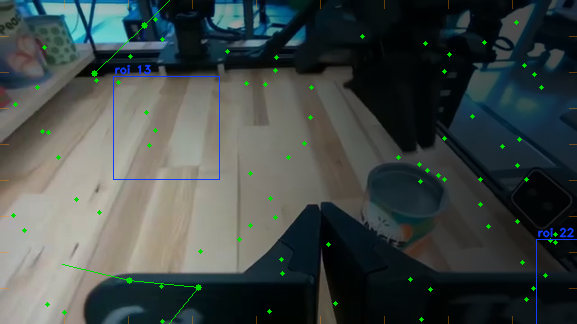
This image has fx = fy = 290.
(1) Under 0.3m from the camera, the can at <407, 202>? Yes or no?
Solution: yes
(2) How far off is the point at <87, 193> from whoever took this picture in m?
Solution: around 0.296m
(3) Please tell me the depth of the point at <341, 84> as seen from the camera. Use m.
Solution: around 0.521m
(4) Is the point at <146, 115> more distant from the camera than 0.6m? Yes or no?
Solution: no
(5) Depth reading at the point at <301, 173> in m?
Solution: around 0.330m
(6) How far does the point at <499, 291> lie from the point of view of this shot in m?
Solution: around 0.035m
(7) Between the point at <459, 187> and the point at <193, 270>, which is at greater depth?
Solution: the point at <459, 187>
